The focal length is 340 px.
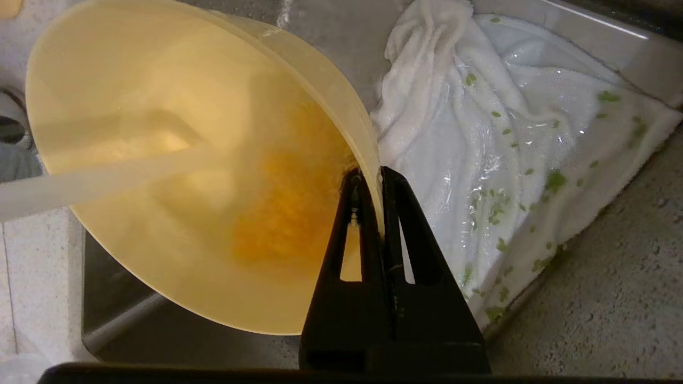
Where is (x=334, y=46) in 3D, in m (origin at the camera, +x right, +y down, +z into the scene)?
(-0.009, -0.154, 0.359)

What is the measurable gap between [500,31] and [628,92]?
0.12m

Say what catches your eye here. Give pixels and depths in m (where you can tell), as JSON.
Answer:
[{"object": "wet white cloth", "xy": [512, 143], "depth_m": 0.319}, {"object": "pale yellow bowl", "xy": [178, 181]}]

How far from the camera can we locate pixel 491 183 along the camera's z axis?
336 mm

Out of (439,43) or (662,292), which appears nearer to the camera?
(662,292)

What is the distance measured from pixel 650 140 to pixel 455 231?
178 millimetres

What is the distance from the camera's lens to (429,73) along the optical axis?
324 mm

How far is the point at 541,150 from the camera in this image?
0.31 metres

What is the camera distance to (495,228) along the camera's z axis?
0.35m

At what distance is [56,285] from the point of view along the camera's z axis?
32.4 cm

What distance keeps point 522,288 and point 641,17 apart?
257 mm

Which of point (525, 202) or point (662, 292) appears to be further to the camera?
point (525, 202)

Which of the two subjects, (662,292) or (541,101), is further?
(541,101)

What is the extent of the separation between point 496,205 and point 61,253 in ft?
1.34

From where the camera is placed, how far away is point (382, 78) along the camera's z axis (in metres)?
0.34

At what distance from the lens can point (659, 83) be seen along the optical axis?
268 mm

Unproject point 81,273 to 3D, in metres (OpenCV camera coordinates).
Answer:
(-0.247, 0.076, 0.321)

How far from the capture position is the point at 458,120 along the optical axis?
329mm
